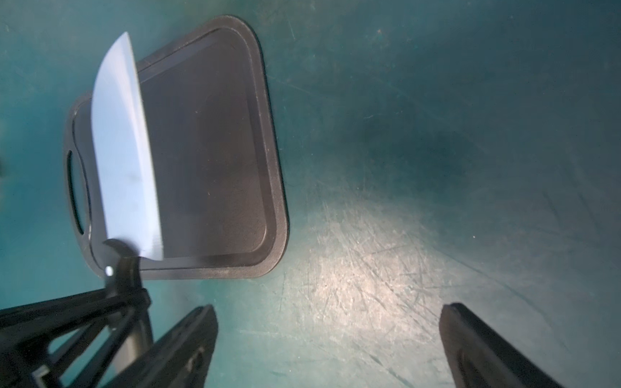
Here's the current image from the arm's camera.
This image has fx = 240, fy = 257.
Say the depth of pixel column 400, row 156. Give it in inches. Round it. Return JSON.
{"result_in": 6}
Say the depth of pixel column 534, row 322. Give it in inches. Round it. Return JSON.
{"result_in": 5}
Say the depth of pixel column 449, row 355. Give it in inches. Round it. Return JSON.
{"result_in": 3}
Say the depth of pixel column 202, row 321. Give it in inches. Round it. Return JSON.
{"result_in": 3}
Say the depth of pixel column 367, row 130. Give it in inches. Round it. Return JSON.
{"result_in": 7}
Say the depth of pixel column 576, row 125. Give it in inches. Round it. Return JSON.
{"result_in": 5}
